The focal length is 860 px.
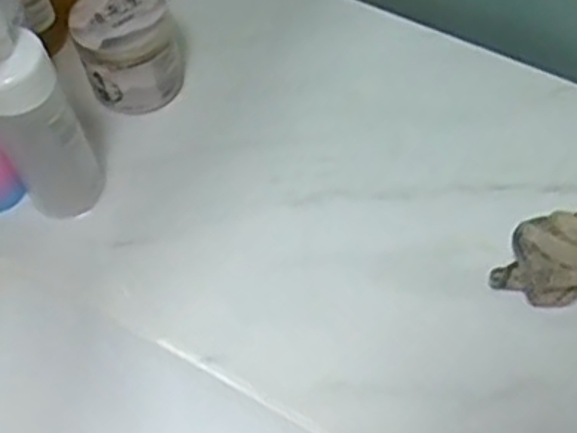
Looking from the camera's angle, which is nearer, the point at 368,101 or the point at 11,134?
the point at 11,134

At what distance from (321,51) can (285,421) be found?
27.1 cm

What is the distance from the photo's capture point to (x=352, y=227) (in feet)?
1.756

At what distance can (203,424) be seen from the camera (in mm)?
510

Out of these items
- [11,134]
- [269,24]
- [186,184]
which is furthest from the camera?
[269,24]

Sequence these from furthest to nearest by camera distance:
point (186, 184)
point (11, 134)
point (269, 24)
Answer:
point (269, 24) → point (186, 184) → point (11, 134)

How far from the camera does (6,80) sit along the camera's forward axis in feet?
1.517

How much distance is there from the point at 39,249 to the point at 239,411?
16.1cm

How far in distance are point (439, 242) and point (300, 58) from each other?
0.176 metres

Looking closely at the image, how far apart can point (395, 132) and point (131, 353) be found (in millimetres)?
225

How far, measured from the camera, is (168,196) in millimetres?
557

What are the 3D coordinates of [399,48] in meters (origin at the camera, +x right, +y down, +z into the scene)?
(0.079, -0.119, 0.604)

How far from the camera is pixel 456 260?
520 millimetres

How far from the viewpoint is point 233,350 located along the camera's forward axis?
50.0cm

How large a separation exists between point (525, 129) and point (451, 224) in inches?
3.46

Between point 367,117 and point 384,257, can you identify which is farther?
point 367,117

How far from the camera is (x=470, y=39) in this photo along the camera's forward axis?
62.0 cm

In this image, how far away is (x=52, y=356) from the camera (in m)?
0.532

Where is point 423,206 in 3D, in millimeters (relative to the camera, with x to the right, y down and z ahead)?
(86, -6, 546)

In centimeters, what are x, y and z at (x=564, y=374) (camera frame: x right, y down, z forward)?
(15.5, 8.9, 48.2)

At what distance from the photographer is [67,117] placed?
1.667 ft

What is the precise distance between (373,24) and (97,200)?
0.234 meters
